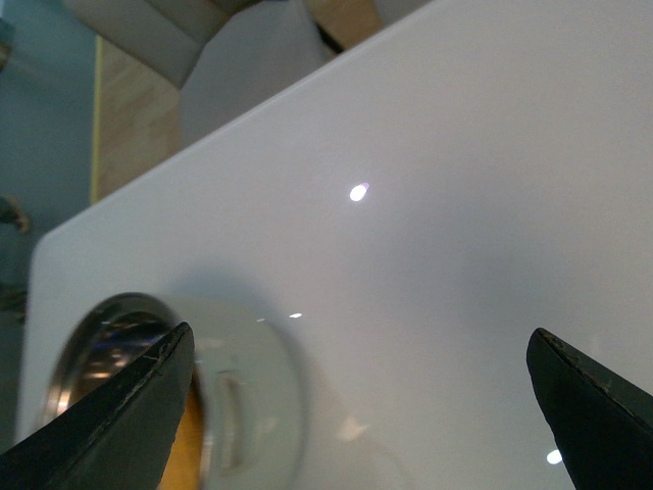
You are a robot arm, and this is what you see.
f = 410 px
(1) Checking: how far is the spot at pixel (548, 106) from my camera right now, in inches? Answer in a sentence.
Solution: The range from the camera to the spot at pixel (548, 106) is 14.5 inches.
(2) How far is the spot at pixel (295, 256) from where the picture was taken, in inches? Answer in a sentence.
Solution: The distance from the camera to the spot at pixel (295, 256) is 18.5 inches.
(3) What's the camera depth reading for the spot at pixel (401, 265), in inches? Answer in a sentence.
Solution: Seen from the camera, the spot at pixel (401, 265) lies at a depth of 15.9 inches.
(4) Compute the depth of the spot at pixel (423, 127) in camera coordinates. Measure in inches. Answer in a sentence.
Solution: The distance from the camera to the spot at pixel (423, 127) is 16.9 inches.
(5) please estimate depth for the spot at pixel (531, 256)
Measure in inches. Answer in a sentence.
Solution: As far as I can tell, the spot at pixel (531, 256) is 13.6 inches from the camera.
